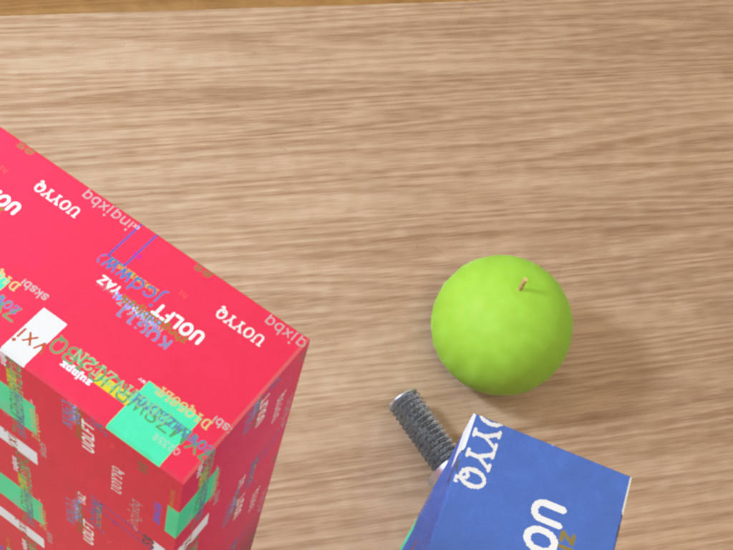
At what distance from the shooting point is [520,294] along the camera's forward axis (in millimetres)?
674

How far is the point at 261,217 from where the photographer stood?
76.6 cm

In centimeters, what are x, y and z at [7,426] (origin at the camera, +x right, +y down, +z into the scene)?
(-10.3, 4.4, 35.1)

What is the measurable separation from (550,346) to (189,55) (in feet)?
1.085

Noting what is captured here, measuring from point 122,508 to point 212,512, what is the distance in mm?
28

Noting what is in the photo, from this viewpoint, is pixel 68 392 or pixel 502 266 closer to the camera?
pixel 68 392

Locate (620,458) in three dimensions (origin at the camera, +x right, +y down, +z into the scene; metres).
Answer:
(0.149, 0.108, 0.715)

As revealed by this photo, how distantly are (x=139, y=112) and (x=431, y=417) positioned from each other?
0.936 ft

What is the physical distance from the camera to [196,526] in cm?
34.7

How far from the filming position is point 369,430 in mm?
695

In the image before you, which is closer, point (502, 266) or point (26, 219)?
point (26, 219)

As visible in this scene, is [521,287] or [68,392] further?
[521,287]

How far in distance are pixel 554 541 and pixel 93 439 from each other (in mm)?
177

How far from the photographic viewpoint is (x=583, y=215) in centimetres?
81.6

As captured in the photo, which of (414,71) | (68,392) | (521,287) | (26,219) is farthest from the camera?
(414,71)

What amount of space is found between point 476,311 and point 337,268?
11.6 centimetres

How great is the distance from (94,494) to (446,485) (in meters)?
0.140

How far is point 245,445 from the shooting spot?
1.121 ft

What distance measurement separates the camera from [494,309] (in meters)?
0.670

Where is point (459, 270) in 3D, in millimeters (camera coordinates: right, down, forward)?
(54, -3, 701)

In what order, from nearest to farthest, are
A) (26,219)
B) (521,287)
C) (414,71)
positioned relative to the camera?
(26,219)
(521,287)
(414,71)

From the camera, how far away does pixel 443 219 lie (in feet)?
2.598

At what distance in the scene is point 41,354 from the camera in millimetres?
316
